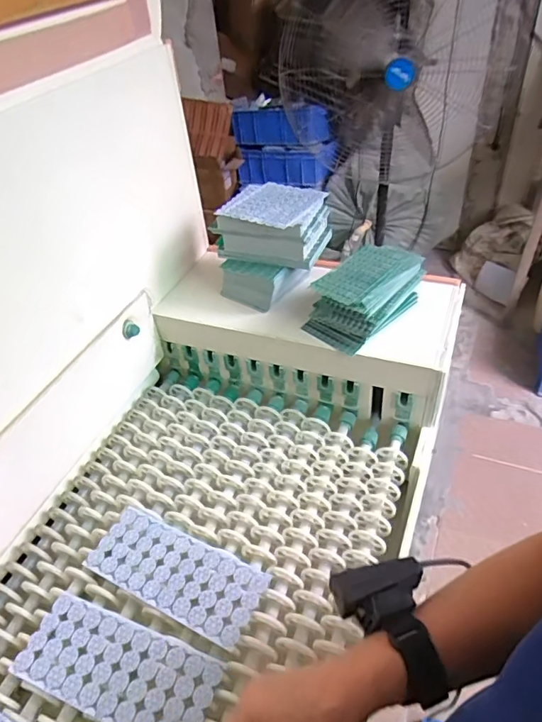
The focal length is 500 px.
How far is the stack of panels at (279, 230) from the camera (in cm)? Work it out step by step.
Endpoints: (214, 231), (331, 232)
True span ≈ 16.4 cm
Span in pixels = √((331 - 214)² + (232 - 231)²) = 117 px
Depth = focal length · true span / span in pixels = 500 · 16.4 / 117 = 70.1 cm
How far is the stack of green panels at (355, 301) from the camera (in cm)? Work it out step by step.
Endpoints: (312, 335), (413, 252)
True span ≈ 17.5 cm
Span in pixels = √((413 - 312)² + (335 - 252)²) = 131 px
Depth = focal length · true span / span in pixels = 500 · 17.5 / 131 = 66.8 cm
